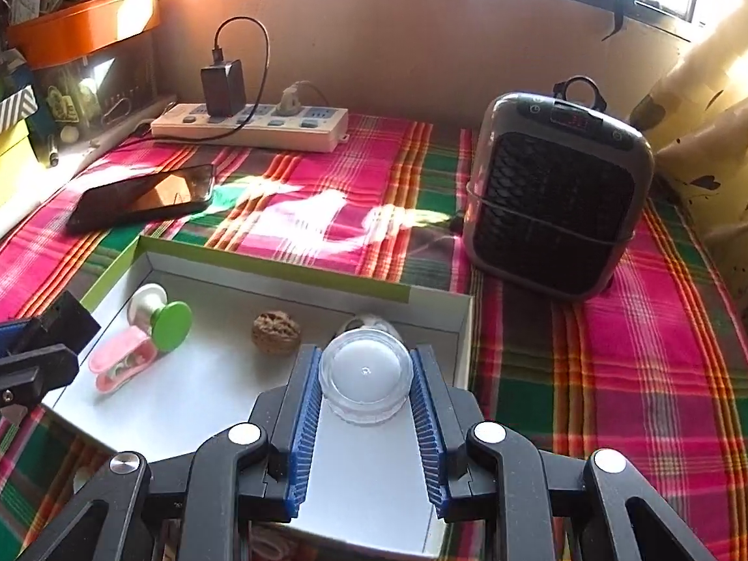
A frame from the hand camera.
For this image, determine the depth of the plaid cloth at pixel x=591, y=359. In cm, please. No need to be exact. Return JSON.
Answer:
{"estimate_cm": 23}
From this photo, how wide is the walnut at pixel x=273, y=331? In cm, please. No need to be exact. Return JSON.
Answer:
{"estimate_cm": 3}
How far off is the walnut at pixel x=273, y=331 from whoever took this picture? In cm, please. No need to be exact. Return JSON.
Answer:
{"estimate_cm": 22}
